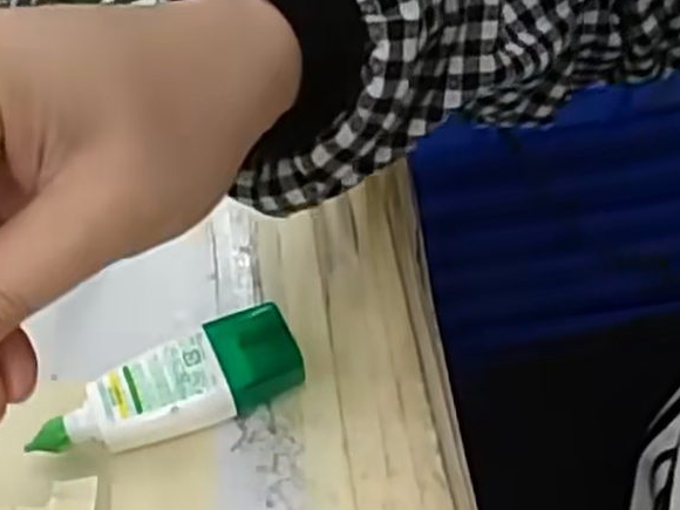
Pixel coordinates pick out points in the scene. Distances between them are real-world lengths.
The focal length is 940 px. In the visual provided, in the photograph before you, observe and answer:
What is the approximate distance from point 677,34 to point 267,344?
0.187m

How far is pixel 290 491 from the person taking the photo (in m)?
0.322

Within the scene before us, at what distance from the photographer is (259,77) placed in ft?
0.745

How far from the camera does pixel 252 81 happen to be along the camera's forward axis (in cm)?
22.6

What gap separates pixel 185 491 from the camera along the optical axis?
32.1 cm

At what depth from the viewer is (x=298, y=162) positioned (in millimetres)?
266

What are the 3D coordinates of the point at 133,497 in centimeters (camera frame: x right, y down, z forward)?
(-7.3, 8.4, 31.7)

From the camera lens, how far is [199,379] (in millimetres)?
320

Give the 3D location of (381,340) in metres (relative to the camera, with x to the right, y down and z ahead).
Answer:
(0.014, 0.033, 0.360)

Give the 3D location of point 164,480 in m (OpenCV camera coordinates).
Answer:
(-0.063, 0.079, 0.322)

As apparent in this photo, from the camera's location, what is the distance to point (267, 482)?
32.4 cm

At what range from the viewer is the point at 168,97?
0.696ft

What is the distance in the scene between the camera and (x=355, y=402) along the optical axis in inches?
13.38

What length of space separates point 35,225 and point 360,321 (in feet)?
0.607

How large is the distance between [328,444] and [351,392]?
2.2cm
